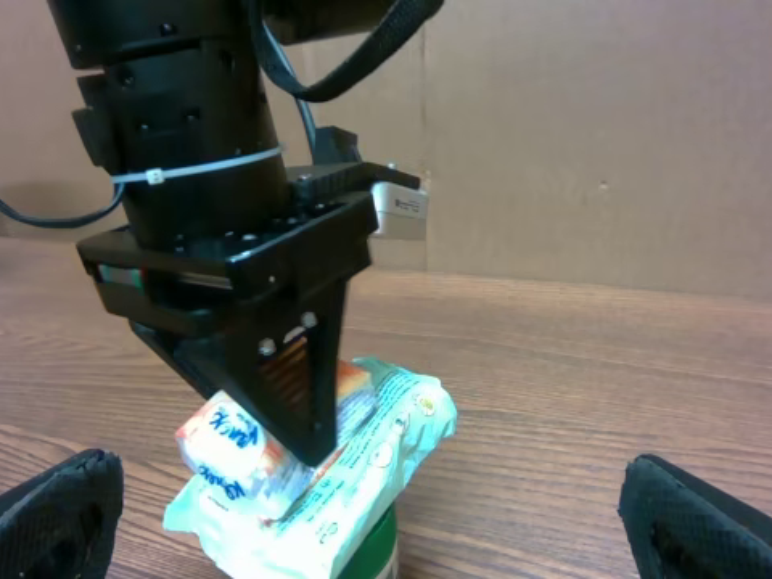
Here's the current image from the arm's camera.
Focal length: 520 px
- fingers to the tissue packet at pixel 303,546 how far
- Close to 102mm.
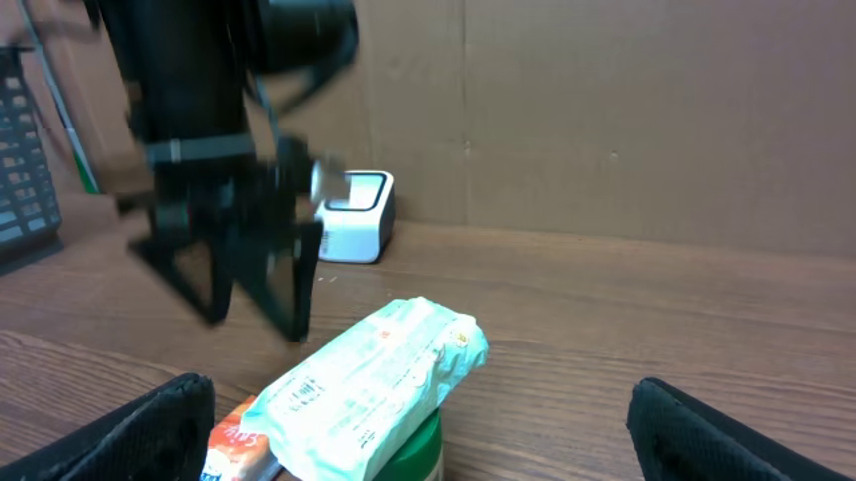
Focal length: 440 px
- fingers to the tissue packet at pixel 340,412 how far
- Close to 109mm.
